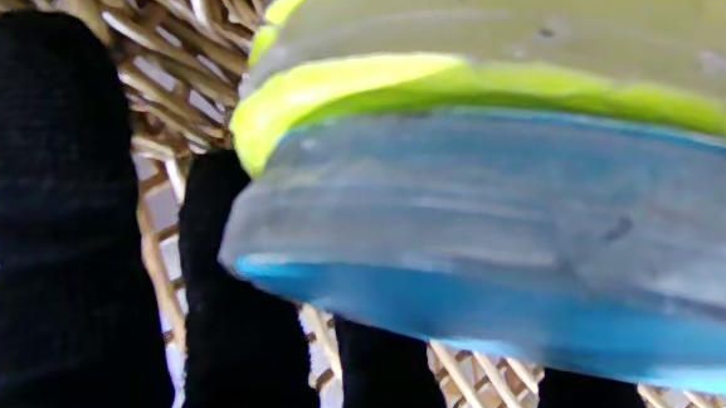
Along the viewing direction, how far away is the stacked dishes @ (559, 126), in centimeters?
It's about 6.3 cm away.

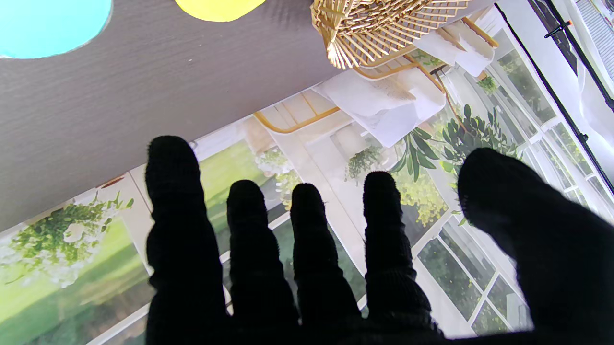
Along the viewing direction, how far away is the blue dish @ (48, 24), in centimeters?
It's about 15.3 cm away.

